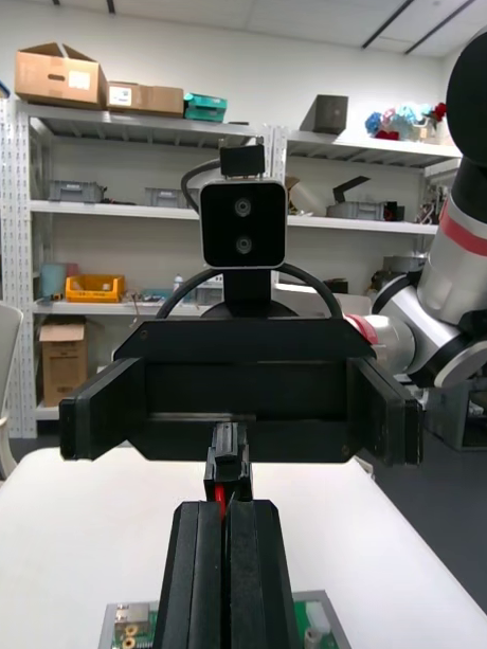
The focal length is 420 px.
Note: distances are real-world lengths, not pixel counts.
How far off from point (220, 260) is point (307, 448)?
0.102 m

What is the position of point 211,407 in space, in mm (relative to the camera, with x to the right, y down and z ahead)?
(-15, 40, 199)

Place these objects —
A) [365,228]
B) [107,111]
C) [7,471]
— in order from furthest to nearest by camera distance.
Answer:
[365,228] → [107,111] → [7,471]

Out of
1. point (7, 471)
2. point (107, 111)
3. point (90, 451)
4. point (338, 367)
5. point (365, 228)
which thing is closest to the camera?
point (90, 451)

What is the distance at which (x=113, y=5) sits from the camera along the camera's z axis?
8.628ft

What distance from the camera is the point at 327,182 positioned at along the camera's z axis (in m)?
3.035

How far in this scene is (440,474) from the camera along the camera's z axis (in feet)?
7.343

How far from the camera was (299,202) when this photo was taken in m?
3.001

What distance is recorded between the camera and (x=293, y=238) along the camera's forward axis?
309.9 centimetres

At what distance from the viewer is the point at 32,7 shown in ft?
8.553

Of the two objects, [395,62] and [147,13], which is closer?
[147,13]

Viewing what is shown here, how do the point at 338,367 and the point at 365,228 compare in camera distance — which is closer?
the point at 338,367

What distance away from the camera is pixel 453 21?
2.715 metres

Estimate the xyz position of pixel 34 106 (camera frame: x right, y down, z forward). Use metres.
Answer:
(-1.204, -1.260, 2.352)

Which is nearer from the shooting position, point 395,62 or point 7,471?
point 7,471

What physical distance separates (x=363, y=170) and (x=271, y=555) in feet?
10.945

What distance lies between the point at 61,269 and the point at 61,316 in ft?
0.998

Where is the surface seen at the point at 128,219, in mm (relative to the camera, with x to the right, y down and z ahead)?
(-803, -735, 2891)

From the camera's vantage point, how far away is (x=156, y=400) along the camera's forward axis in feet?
0.658

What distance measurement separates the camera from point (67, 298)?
8.399 feet

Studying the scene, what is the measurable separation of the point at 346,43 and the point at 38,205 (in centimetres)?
242.8

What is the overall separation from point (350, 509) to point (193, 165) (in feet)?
8.769

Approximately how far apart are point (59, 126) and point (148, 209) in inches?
31.00
